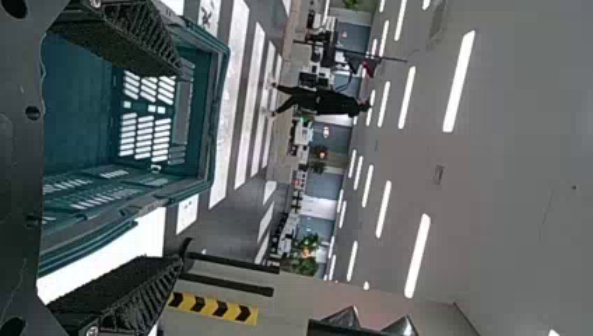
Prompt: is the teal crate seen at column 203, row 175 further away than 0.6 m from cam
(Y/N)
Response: N

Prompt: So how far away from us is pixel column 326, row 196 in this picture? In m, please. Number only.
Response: 12.43

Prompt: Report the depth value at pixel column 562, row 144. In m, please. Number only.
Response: 2.07

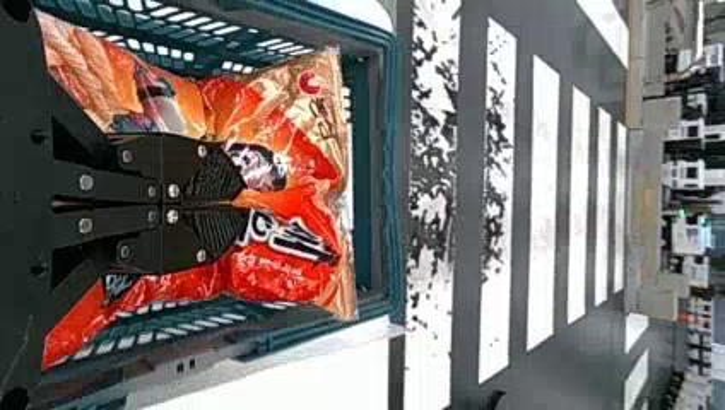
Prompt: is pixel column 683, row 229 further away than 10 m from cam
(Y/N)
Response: N

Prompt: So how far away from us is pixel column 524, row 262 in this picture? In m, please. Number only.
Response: 2.70

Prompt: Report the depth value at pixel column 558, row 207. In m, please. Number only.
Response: 3.19

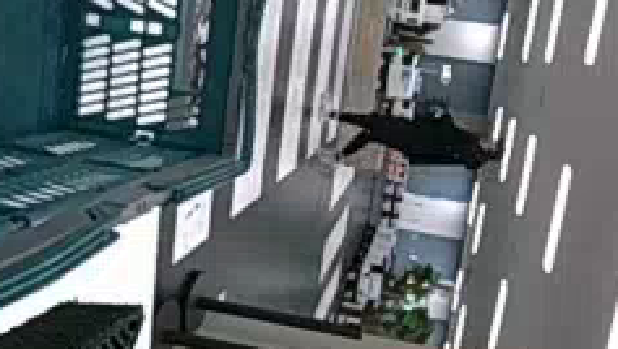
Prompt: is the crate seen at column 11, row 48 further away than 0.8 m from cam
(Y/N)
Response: N

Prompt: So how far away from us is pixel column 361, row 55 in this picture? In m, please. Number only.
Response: 6.98

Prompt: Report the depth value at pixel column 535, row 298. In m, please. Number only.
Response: 6.77

